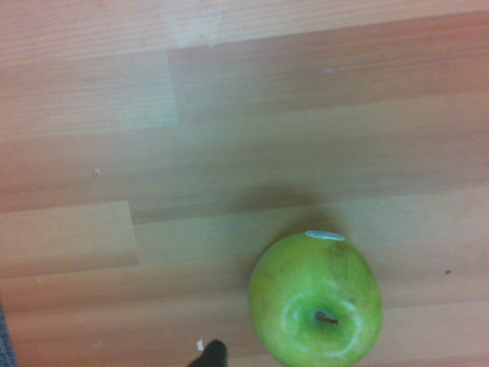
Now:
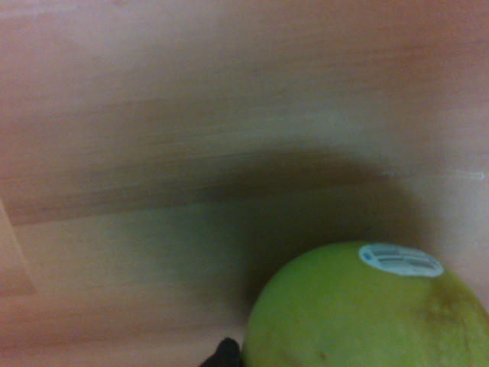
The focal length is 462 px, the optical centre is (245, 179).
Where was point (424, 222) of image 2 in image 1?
[346, 226]
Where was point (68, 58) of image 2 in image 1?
[172, 142]
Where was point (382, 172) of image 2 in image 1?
[321, 199]
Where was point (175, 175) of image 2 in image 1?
[217, 199]
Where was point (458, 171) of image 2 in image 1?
[359, 199]
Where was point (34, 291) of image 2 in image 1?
[138, 263]
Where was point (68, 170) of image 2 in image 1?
[165, 195]
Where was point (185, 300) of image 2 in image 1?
[218, 271]
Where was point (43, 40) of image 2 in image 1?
[161, 134]
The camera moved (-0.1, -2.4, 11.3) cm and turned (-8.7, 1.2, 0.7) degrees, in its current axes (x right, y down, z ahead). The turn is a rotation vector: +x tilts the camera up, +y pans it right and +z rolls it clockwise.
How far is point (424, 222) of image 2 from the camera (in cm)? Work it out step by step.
Same point in image 1: (346, 226)
Lens distortion: small
Without the rotation = (346, 226) rotated by (8.7, -1.2, -0.7) degrees = (336, 154)
Disparity in x = 336 − 424 = -88 px
Pixels from centre = 336 − 245 = 91 px
Depth = (focal length × move right − pixels from centre × move ahead) / disparity = (462 × (-0.1) − 91 × 11.3) / (-88) = (-46.2 − 1028.3) / (-88) = -1074.5 / (-88) = 12.2 cm
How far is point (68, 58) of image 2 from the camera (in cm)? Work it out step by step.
Same point in image 1: (172, 142)
Lens distortion: small
Without the rotation = (172, 142) rotated by (8.7, -1.2, -0.7) degrees = (159, 71)
Disparity in x = 159 − 68 = 91 px
Pixels from centre = 159 − 245 = -86 px
Depth = (focal length × move right − pixels from centre × move ahead) / disparity = (462 × (-0.1) − (-86) × 11.3) / 91 = (-46.2 − (-971.8)) / 91 = 925.6 / 91 = 10.2 cm
